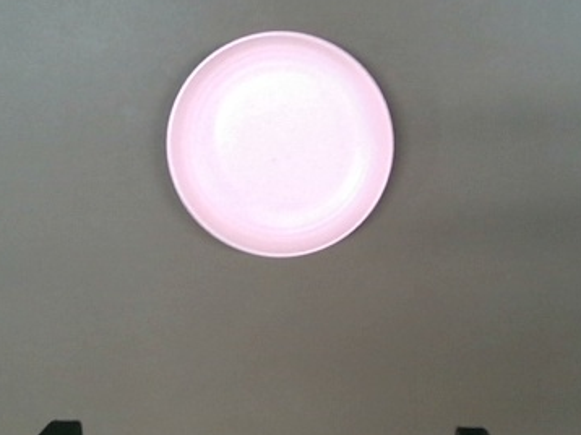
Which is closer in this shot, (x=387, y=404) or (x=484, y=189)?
(x=484, y=189)

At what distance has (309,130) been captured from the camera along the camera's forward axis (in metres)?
0.56

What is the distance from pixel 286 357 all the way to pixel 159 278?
0.484 ft

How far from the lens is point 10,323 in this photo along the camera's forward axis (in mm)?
620

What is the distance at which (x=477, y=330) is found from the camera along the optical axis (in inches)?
24.43

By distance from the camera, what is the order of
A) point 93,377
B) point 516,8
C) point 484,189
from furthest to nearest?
point 93,377, point 484,189, point 516,8

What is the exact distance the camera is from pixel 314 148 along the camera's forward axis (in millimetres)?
566

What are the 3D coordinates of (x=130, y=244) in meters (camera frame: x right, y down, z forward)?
(-0.151, 0.026, 0.601)

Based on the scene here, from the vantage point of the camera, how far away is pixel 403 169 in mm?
583

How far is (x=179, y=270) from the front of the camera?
60.6 centimetres

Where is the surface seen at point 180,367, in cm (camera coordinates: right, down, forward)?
(-10.9, 15.0, 63.0)

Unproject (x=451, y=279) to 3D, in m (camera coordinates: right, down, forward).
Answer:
(0.158, 0.061, 0.608)

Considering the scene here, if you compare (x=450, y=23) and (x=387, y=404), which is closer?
(x=450, y=23)

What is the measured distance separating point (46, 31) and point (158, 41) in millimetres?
98

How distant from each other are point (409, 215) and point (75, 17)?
0.35 m

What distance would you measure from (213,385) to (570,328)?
364mm

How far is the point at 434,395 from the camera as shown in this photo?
2.088ft

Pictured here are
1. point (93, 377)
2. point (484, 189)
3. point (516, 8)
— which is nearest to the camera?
point (516, 8)

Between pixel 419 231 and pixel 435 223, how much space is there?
1.7 centimetres

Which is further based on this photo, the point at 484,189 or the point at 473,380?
the point at 473,380

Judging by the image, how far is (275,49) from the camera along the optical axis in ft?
1.78

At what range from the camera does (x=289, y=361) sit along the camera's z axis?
24.74 inches

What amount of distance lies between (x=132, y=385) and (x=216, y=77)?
1.043ft
